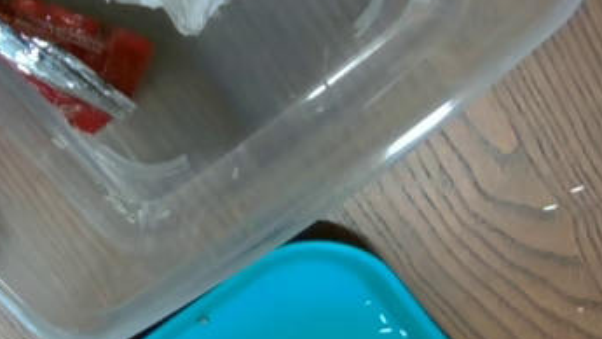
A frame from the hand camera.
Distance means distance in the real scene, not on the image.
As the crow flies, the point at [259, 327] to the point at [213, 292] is 2.9 centimeters.
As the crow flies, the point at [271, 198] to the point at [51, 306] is 12.0 centimeters.
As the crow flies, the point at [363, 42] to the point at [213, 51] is 6.4 centimeters.
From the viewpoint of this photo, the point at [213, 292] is 26.8 centimeters away.
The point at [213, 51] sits 24.6 centimeters from the camera.
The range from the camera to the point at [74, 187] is 25.4 centimeters.
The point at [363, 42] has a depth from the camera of 25.0 centimeters.
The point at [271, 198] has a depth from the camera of 26.3 centimeters.
